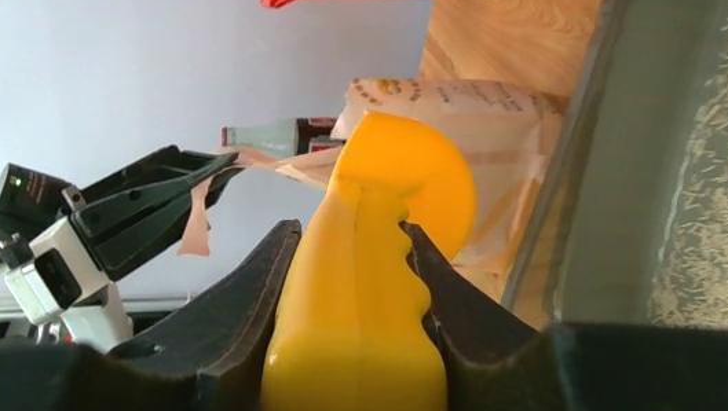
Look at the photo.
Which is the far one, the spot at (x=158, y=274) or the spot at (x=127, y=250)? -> spot at (x=158, y=274)
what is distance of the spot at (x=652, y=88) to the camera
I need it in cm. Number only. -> 35.6
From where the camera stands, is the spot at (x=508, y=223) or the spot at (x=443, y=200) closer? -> spot at (x=443, y=200)
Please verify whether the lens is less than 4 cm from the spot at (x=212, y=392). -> No
